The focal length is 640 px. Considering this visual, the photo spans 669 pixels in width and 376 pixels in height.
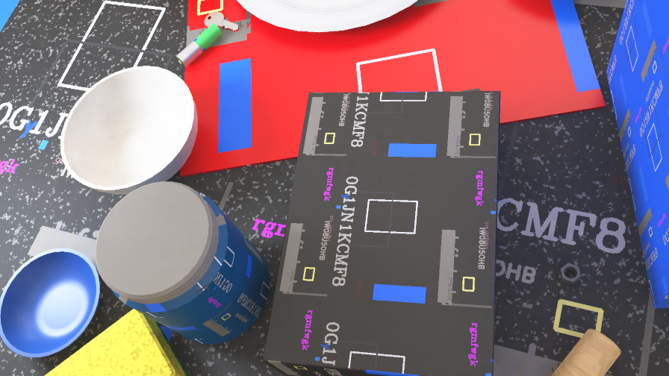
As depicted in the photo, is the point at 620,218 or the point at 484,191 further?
the point at 620,218

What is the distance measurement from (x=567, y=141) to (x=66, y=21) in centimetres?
53.8

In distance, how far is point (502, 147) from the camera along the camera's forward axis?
1.727 feet

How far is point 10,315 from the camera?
535 mm

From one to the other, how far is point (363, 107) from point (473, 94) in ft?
0.278

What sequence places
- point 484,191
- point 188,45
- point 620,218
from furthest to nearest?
point 188,45 → point 620,218 → point 484,191

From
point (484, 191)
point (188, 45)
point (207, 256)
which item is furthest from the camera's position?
point (188, 45)

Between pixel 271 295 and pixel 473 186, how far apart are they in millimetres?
183

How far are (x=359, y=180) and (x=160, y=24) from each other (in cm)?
32.9

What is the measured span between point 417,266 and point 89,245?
1.006 ft

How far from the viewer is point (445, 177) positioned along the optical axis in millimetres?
458

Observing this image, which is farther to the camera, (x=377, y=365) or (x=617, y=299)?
(x=617, y=299)

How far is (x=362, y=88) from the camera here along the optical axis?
57.8 cm

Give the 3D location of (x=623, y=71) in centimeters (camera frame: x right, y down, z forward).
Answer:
(21.9, -8.8, 48.3)

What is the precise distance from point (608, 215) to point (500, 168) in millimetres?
89

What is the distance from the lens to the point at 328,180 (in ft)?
1.564

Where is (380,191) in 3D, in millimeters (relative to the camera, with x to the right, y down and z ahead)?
(33, 2, 464)

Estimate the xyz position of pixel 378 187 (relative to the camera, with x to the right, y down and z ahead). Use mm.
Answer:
(32, 0, 466)

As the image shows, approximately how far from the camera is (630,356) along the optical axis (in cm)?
43.8

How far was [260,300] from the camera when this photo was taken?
0.491 meters

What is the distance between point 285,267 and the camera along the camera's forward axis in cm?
45.3

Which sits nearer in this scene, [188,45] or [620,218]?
[620,218]

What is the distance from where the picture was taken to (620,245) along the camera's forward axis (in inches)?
18.57
